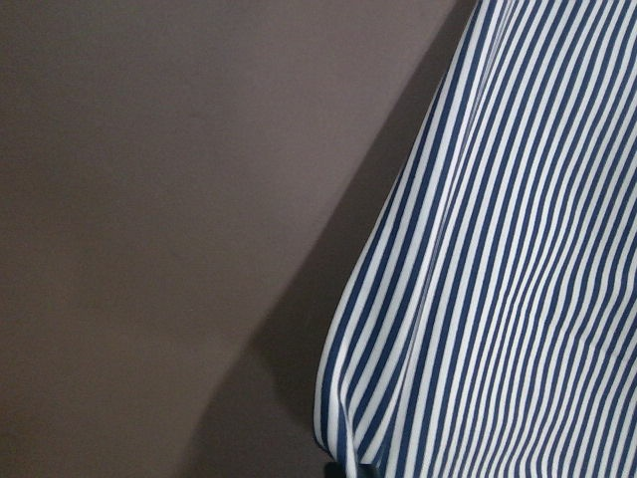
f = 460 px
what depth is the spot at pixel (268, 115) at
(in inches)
About 8.9 in.

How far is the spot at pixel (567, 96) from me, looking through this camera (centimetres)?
Approximately 23.8 cm.

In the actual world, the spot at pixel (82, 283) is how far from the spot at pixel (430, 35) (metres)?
approx 0.207 m

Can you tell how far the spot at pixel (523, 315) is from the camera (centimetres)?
Roughly 23.3 cm.

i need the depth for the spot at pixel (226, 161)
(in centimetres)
Looks like 22.3 cm.

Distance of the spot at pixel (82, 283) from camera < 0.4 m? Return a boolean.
True

